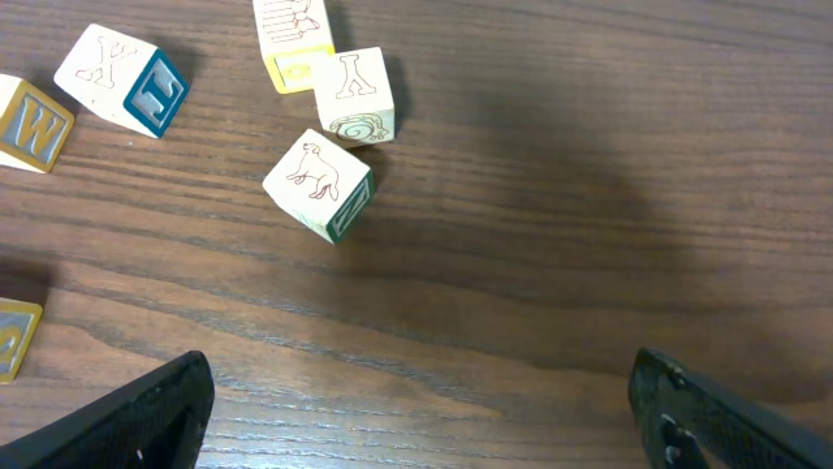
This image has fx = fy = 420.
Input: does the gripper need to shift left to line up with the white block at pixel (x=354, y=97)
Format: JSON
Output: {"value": true}
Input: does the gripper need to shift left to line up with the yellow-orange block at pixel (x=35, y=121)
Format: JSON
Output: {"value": true}
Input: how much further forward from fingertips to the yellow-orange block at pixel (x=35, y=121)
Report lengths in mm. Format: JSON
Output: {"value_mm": 104}
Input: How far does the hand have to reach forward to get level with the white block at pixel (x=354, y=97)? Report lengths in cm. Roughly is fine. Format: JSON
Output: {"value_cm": 10}
